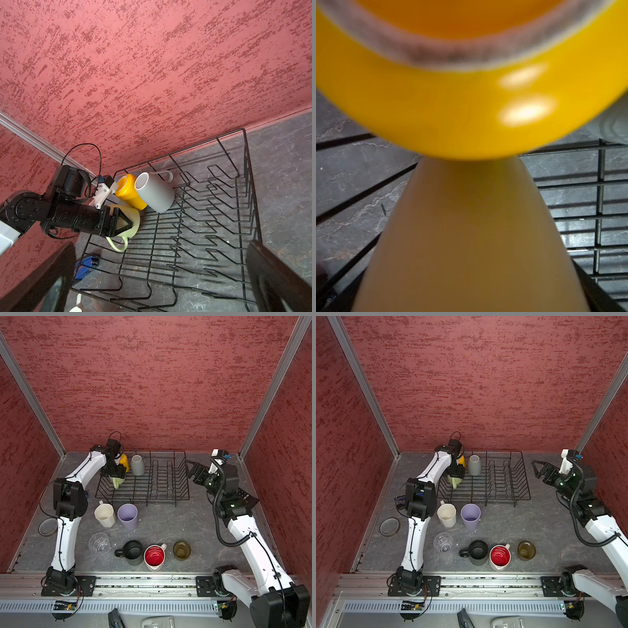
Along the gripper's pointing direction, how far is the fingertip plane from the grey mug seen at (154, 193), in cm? 31.2
